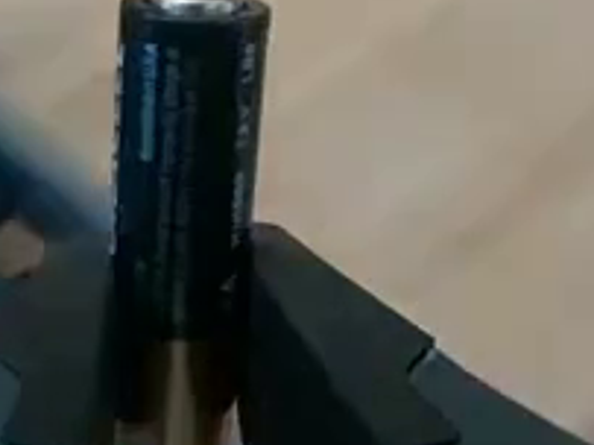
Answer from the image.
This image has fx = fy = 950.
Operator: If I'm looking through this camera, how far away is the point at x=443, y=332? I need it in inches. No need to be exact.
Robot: 13 in, roughly.
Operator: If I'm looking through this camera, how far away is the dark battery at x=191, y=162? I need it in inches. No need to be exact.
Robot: 3 in, roughly.
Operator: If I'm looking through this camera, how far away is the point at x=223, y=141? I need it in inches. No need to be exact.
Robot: 3 in, roughly.
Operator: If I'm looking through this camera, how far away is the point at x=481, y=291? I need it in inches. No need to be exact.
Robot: 13 in, roughly.
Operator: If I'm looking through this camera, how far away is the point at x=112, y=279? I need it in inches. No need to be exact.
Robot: 4 in, roughly.
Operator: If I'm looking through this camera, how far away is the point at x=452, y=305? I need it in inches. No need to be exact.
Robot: 13 in, roughly.
